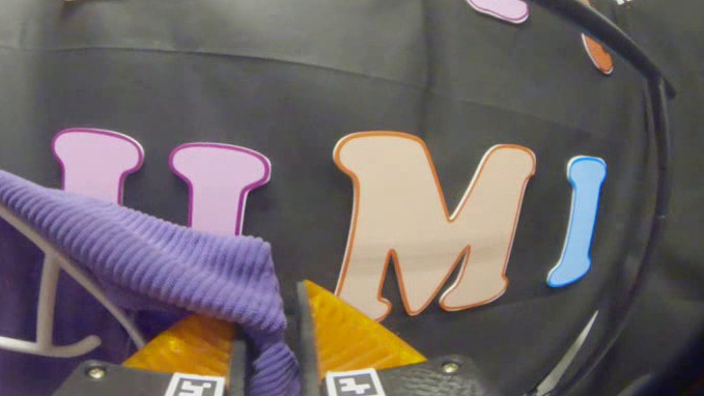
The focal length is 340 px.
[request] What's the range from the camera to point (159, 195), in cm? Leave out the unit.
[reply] 38.0
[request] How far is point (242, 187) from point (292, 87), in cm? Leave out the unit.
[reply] 16.4
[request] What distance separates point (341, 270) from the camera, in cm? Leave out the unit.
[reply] 43.0
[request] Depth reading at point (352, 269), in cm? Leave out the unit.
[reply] 43.3
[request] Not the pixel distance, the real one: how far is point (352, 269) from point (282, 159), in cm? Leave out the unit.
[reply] 18.8
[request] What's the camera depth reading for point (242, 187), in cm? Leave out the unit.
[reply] 40.1
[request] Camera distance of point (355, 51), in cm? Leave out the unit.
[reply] 42.7
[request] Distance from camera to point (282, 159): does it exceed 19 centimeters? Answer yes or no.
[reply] Yes
